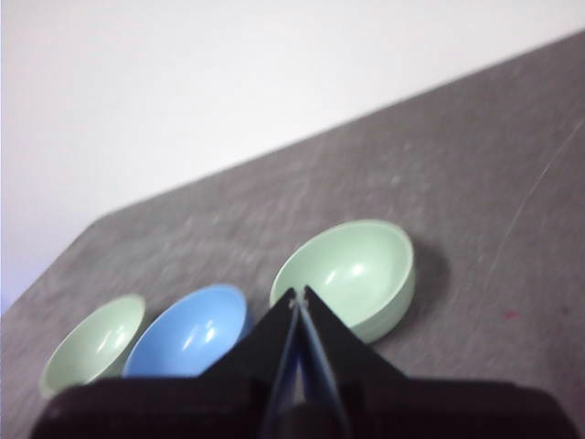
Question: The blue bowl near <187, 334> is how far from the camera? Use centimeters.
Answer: 45.8 cm

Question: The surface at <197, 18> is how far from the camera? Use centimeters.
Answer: 72.9 cm

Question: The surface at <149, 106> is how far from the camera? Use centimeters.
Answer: 85.2 cm

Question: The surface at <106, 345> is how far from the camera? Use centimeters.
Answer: 52.7 cm

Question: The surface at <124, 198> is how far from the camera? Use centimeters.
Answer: 101.5 cm

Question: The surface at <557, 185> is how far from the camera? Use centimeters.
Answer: 39.8 cm

